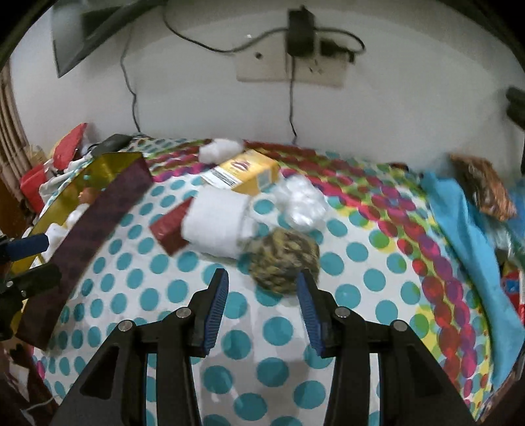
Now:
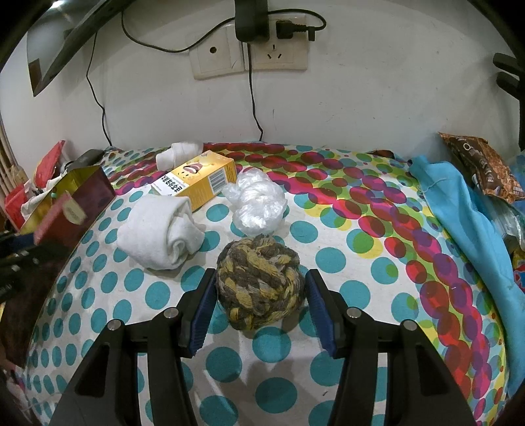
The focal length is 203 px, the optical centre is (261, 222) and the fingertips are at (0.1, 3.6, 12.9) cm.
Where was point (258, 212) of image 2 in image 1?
[305, 212]
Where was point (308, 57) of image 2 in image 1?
[345, 76]
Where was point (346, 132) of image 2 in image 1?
[369, 144]
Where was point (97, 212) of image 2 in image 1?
[135, 196]
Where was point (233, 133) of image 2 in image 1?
[267, 133]
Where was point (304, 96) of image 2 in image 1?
[337, 109]
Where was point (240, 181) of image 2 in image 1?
[288, 184]
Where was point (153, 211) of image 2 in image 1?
[220, 205]
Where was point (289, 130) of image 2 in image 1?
[320, 136]
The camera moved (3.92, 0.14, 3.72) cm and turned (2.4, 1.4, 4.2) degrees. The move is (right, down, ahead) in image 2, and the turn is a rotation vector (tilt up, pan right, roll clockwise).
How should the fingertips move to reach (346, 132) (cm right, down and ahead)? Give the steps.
In image 1: (369, 144)
Lens distortion: too large to triangulate
Depth ≈ 25.2 cm
Right of the camera ≈ 12.0 cm
Down from the camera ≈ -12.9 cm
Offset = (right, down, depth) − fingertips = (12.0, -12.9, 25.2) − (0.1, 3.6, 12.9) = (11.9, -16.5, 12.3) cm
Between the fingers? no
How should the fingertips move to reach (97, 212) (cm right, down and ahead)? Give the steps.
In image 1: (135, 196)
Lens distortion: too large to triangulate
Depth ≈ 21.5 cm
Right of the camera ≈ -23.2 cm
Down from the camera ≈ -1.5 cm
Offset = (right, down, depth) − fingertips = (-23.2, -1.5, 21.5) − (0.1, 3.6, 12.9) = (-23.3, -5.1, 8.6) cm
Between the fingers? no
